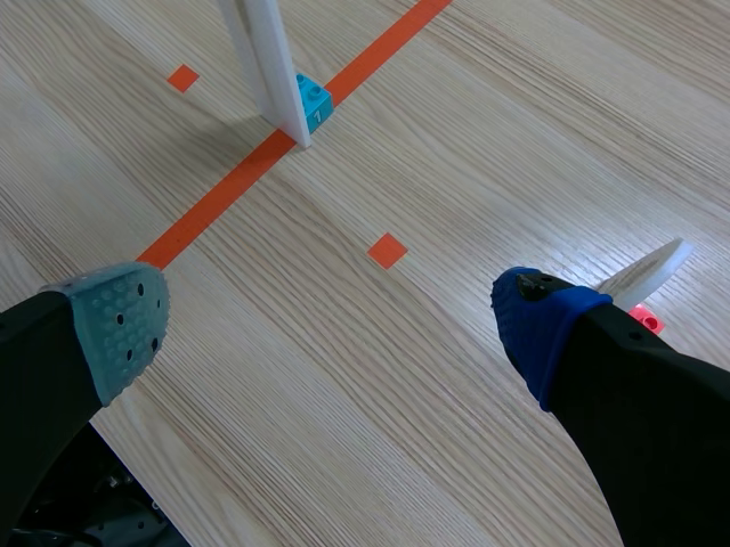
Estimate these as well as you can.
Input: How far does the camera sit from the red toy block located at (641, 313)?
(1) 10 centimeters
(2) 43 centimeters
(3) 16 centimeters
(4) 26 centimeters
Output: (4) 26 centimeters
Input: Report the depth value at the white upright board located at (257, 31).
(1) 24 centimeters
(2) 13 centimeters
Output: (1) 24 centimeters
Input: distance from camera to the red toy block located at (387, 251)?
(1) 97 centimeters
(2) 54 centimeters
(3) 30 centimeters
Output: (3) 30 centimeters
